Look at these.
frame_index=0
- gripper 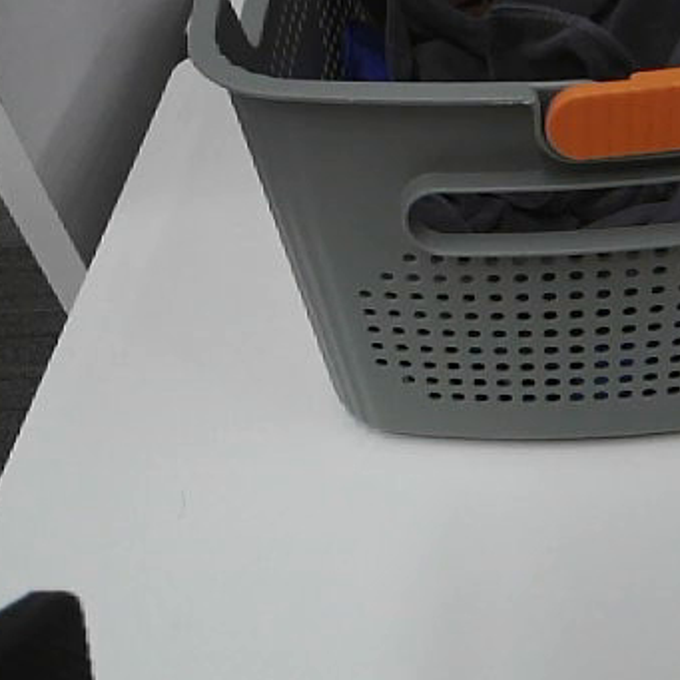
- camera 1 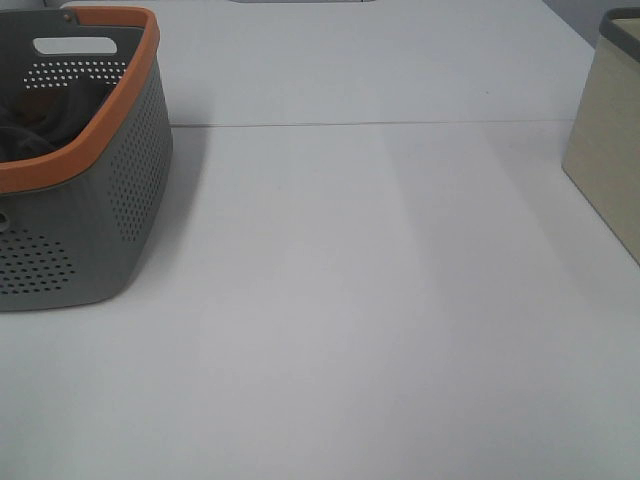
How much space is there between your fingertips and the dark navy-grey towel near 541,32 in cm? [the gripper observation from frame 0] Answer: 40.5 centimetres
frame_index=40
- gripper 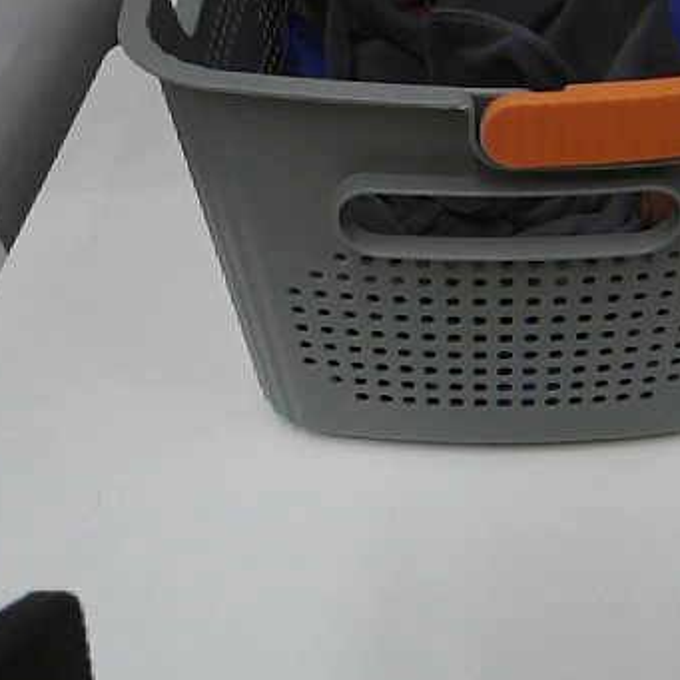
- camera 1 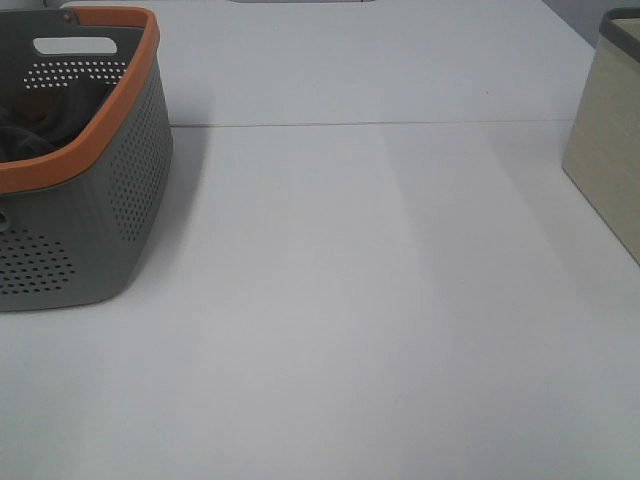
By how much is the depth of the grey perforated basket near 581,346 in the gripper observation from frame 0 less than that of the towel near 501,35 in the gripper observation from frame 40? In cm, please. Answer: 6.9 centimetres
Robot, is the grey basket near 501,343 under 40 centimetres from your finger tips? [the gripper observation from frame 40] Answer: yep
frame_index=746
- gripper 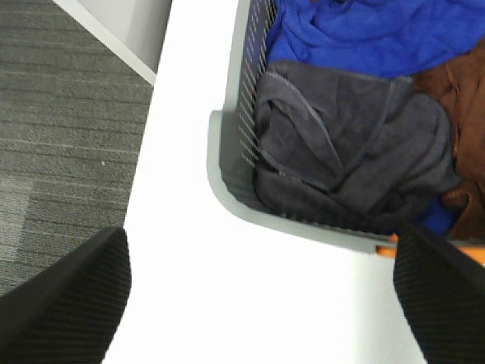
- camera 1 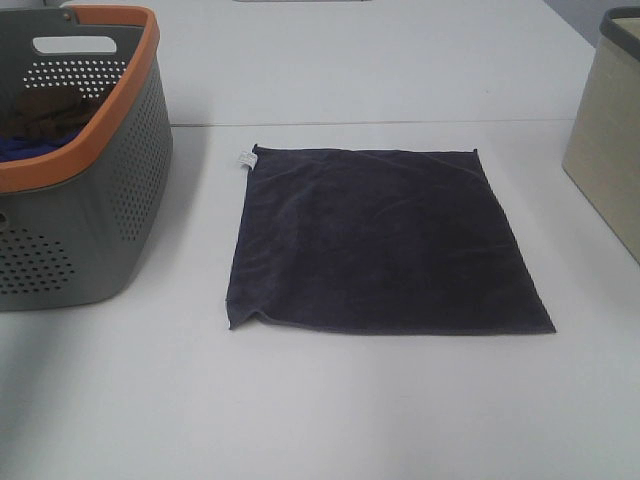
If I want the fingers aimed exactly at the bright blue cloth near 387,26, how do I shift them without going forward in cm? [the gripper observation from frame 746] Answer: 14.0 centimetres to the right, 3.9 centimetres up
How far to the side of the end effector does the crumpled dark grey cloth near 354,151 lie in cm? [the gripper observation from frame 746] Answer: 9.6 centimetres to the right
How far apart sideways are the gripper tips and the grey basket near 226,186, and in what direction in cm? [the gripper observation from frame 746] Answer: 2.2 centimetres to the left
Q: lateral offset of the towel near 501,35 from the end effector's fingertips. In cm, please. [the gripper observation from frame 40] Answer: 1.7 centimetres to the right
